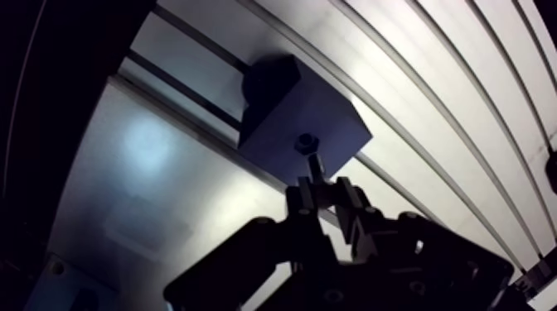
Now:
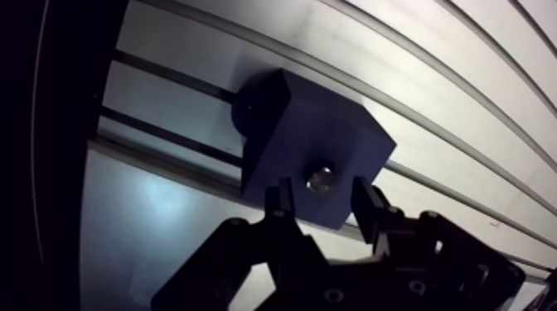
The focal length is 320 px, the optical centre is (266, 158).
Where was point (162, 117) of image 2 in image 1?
[181, 71]
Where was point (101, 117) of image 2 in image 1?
[125, 58]
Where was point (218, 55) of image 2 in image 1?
[243, 31]
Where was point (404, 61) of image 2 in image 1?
[394, 74]
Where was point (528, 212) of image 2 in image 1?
[475, 234]
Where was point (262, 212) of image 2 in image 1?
[244, 171]
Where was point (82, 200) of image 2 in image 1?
[86, 129]
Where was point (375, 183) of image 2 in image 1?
[343, 169]
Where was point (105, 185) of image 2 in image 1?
[113, 119]
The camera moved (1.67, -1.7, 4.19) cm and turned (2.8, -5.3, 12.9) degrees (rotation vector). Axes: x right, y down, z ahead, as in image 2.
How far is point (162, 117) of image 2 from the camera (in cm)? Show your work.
In image 1: (181, 71)
Lens distortion: too large to triangulate
Depth by eye ≈ 24.5 cm
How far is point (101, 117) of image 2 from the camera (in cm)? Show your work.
In image 1: (125, 58)
Lens distortion: too large to triangulate
Depth by eye ≈ 24.3 cm
